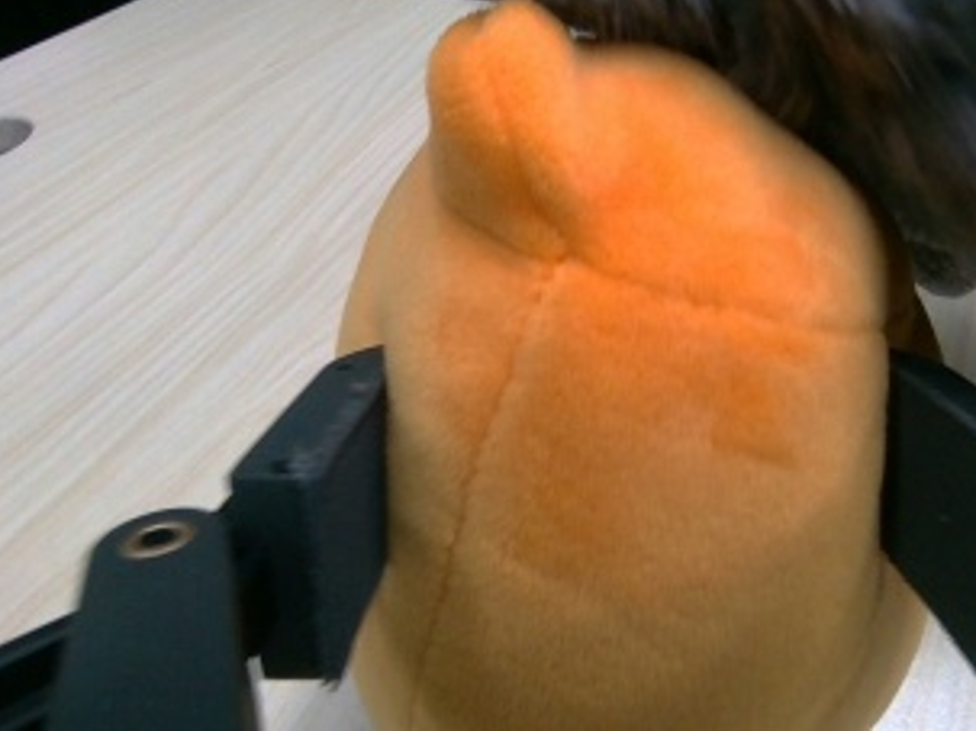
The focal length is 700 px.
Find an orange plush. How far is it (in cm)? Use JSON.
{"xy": [629, 297], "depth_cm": 7.3}
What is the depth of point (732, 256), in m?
0.07
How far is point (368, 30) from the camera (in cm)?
43.6
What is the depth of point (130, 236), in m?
0.29
